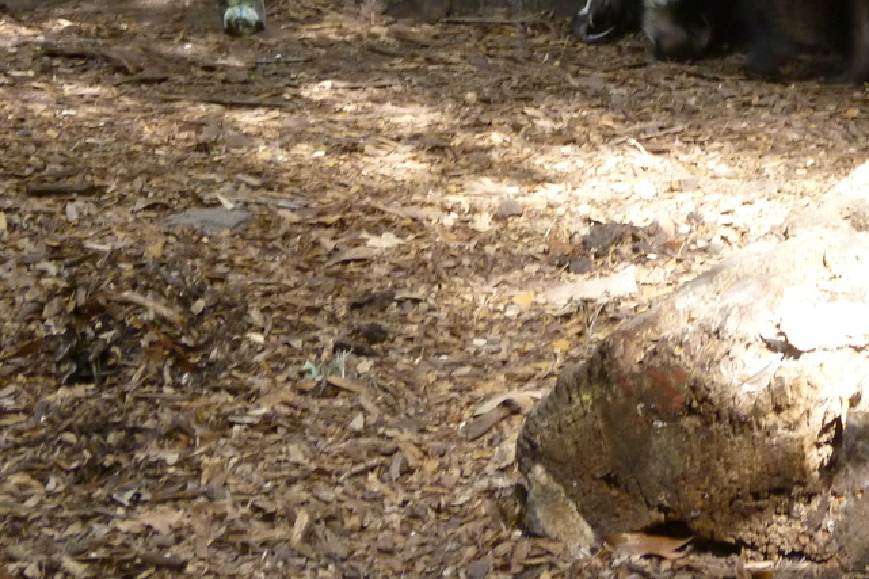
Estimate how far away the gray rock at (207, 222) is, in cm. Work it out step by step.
Endpoints: (163, 221), (249, 217)
Physical span ≈ 11.5 cm
Span in the image = √((249 − 163)² + (221 − 217)²) = 86 px
Focal length ≈ 4550 px
Distance from the camera = focal length × physical span / span in the image = 4550 × 11.5 / 86 = 608.4 cm
